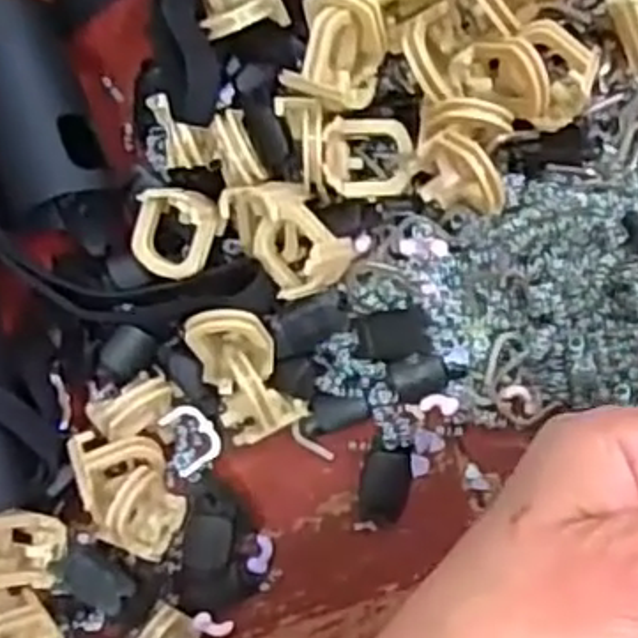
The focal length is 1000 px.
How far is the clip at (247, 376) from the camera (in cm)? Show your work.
Endpoints: (216, 309), (272, 435)
Physical span ≈ 3.9 cm
Apparent span = √((272 - 216)² + (435 - 309)²) = 138 px
Depth = focal length × physical span / apparent span = 1000 × 3.9 / 138 = 28.3 cm
